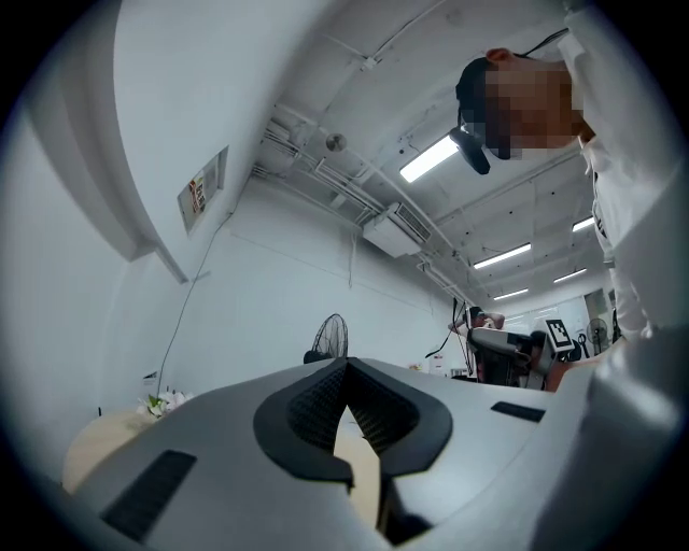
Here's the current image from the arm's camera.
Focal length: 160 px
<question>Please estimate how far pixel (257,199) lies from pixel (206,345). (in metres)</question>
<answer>1.75 meters</answer>
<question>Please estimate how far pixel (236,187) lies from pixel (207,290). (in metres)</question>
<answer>1.11 meters</answer>
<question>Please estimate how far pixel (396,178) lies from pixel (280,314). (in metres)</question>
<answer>2.44 meters</answer>
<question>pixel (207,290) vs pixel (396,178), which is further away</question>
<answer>Looks like pixel (396,178).</answer>
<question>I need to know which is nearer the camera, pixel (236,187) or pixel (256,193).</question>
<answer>Pixel (236,187), I think.</answer>
